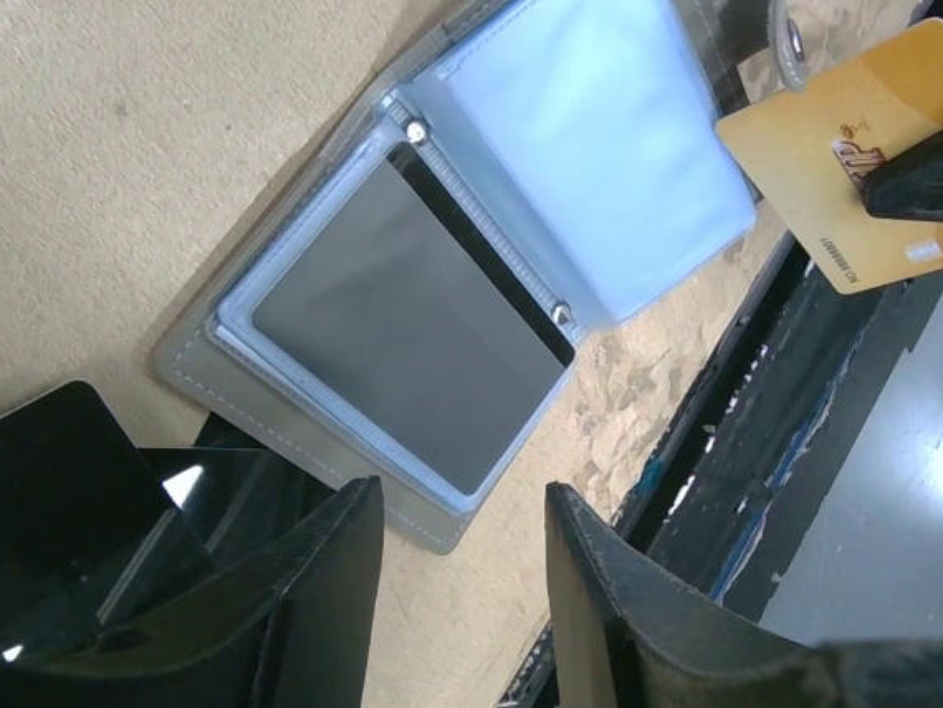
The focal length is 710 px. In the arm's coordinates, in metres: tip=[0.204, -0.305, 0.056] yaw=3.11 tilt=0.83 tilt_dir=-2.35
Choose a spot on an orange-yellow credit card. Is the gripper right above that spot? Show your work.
Orange-yellow credit card: pixel (806, 139)
Where the gripper would land: (375, 441)
Gap right in the picture ≈ 0.102 m
Gap up in the picture ≈ 0.074 m
Picture right, in the arm's axes = (cos(yaw), sin(yaw)) = (cos(3.11), sin(3.11)) = (-1.000, 0.032)
Picture up, in the arm's axes = (-sin(yaw), cos(yaw)) = (-0.032, -1.000)
Move = gap right · picture right + gap up · picture up = 0.102 · (-1.000, 0.032) + 0.074 · (-0.032, -1.000) = (-0.104, -0.071) m
Goal = tip + move = (0.204, -0.305) + (-0.104, -0.071) = (0.100, -0.376) m
Length of the move = √((-0.104)² + (-0.071)²) = 0.126 m
Lined up (within 0.02 m)? 0.126 ≥ 0.02, so no
